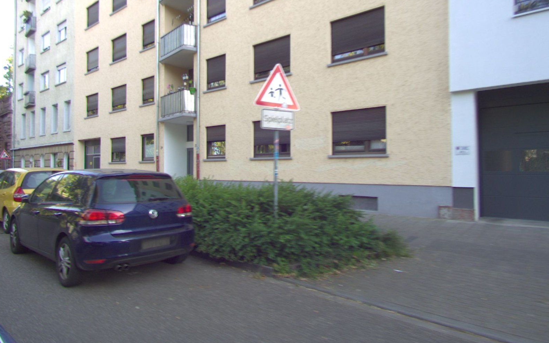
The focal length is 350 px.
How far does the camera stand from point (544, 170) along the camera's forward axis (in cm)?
809

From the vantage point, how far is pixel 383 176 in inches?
374

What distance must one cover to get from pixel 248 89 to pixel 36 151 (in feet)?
73.1

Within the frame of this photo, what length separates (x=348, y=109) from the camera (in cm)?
1007

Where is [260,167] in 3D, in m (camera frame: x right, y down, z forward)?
(-0.51, -0.15, 12.20)

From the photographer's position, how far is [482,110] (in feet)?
28.7

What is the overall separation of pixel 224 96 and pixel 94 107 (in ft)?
37.6

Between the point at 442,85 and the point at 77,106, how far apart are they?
70.5 ft

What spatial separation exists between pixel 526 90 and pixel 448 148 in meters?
2.19

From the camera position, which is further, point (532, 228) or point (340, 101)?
point (340, 101)

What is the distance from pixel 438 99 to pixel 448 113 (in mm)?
434

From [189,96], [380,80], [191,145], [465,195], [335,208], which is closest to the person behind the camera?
[335,208]

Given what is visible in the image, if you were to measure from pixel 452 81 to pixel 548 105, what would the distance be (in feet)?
7.03

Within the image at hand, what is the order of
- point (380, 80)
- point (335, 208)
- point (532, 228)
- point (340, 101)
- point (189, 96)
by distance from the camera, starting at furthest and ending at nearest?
point (189, 96) → point (340, 101) → point (380, 80) → point (532, 228) → point (335, 208)

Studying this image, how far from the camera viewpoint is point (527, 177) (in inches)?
326

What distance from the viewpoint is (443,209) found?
337 inches

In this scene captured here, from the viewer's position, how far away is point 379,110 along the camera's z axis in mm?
9629

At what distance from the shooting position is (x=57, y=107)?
24.3 m

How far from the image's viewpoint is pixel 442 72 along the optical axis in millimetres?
8507

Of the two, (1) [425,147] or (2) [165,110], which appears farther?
(2) [165,110]

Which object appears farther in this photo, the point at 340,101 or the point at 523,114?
the point at 340,101

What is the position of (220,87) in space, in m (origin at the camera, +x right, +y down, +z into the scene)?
(-2.12, -3.21, 13.53)

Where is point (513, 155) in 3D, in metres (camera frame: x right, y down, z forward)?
(5.74, -0.38, 8.41)
